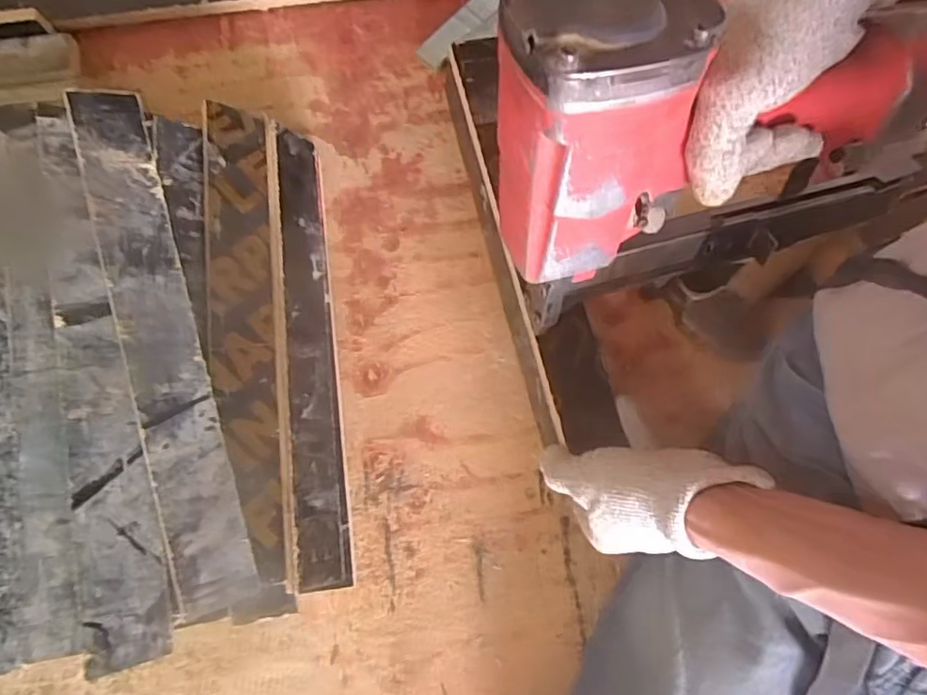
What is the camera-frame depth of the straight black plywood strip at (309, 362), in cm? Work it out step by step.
Edge pixels: (297, 134), (325, 590)
Actual size parallel to the image plane ~ 36.3 cm
Size in pixels = sqrt((325 - 297)**2 + (590 - 134)**2) = 457 px
Focal length ~ 600 px
Distance from the camera = focal length * actual size / size in pixels = 600 * 36.3 / 457 = 47.7 cm
